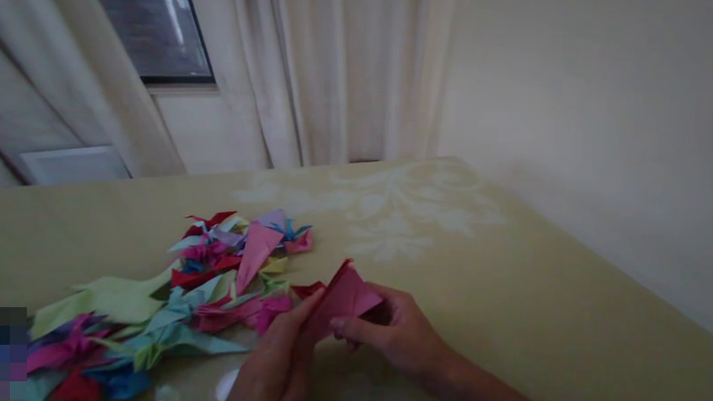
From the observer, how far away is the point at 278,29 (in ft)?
2.983

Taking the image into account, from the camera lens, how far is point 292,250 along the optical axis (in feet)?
1.670

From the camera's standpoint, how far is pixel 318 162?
1438mm

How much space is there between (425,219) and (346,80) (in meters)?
0.974

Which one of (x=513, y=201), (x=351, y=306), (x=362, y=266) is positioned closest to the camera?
(x=351, y=306)

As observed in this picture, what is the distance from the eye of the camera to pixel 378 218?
602 millimetres

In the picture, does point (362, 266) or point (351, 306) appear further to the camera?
point (362, 266)

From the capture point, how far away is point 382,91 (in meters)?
1.226

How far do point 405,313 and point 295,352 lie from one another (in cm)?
11.4

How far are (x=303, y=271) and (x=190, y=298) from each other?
150mm

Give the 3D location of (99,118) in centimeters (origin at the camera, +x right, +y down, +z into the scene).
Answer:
(-93.3, -40.4, 105.0)

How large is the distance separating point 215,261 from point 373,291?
0.284 m

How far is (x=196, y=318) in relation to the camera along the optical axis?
0.398 m

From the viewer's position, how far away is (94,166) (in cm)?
121.8

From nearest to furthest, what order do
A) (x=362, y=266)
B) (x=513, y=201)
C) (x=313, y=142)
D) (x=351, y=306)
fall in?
(x=351, y=306)
(x=362, y=266)
(x=513, y=201)
(x=313, y=142)

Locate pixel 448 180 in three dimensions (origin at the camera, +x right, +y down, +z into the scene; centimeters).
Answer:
(24.8, -7.3, 72.4)

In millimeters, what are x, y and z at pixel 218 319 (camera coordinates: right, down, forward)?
(-167, 187, 404)

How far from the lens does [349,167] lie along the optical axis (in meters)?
0.777

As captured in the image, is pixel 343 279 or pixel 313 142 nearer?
pixel 343 279

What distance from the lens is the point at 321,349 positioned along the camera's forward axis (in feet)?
1.069

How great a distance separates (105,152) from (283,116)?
70.8 centimetres

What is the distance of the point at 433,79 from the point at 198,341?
58.74 inches
